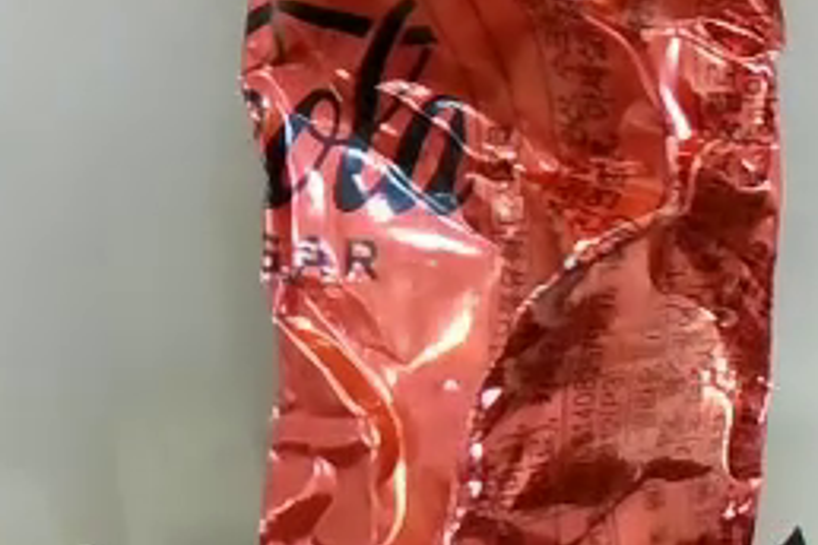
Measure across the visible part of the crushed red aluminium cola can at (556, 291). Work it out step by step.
True span ≈ 5.2 cm
Opposite edges: (271, 291), (768, 291)
Span in the image = 768 - 271 = 497 px
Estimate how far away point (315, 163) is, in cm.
11.4
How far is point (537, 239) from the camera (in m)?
0.11
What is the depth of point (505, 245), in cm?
10.9
